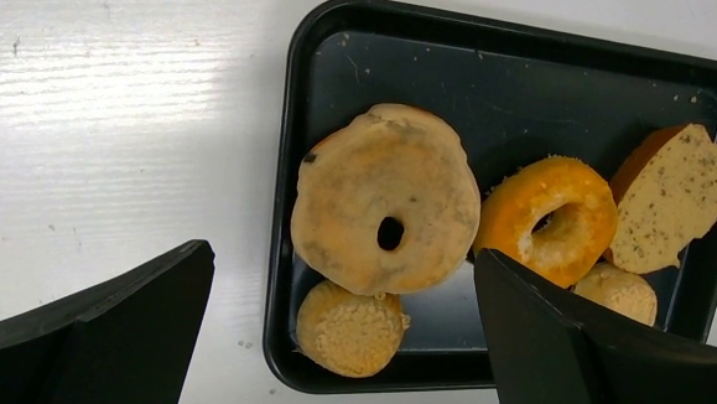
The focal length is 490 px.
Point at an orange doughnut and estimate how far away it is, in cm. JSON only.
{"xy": [560, 186], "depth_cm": 30.2}
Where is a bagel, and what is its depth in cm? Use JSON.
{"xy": [386, 211], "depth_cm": 26.8}
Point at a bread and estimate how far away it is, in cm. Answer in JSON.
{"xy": [670, 188], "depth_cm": 33.5}
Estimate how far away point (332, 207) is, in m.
0.261
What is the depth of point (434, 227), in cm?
27.4
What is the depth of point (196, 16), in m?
0.263
